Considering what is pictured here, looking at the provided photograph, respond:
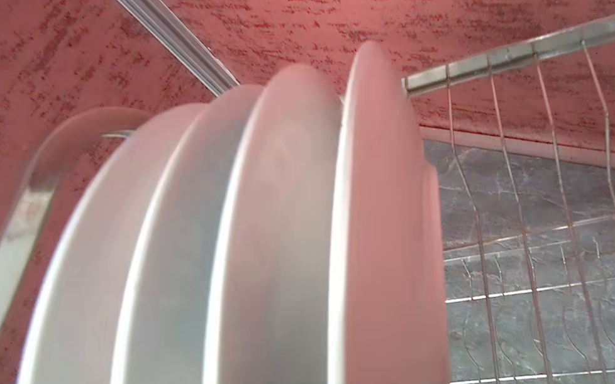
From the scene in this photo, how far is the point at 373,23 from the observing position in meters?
0.492

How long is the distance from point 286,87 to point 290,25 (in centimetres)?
51.0

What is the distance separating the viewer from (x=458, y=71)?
0.702ft

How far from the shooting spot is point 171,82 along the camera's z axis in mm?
793

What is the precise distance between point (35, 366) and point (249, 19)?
58.7 centimetres

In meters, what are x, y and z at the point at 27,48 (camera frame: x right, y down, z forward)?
(-0.340, -0.171, 0.645)

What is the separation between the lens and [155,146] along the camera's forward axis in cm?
12.8

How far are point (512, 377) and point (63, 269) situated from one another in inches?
17.22

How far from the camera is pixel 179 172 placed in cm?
10.9

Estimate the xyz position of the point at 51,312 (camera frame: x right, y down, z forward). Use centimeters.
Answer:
(-5.2, 2.4, 10.8)

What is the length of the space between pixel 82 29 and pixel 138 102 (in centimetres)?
11.7

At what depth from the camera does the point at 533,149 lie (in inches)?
20.02

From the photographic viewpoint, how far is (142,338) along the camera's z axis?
9.4 cm

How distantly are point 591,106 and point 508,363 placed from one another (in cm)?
28.4

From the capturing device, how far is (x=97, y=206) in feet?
0.389

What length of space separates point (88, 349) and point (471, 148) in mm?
539

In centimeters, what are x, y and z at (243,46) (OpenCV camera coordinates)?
(-9.2, -21.5, 71.2)

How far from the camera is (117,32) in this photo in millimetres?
717
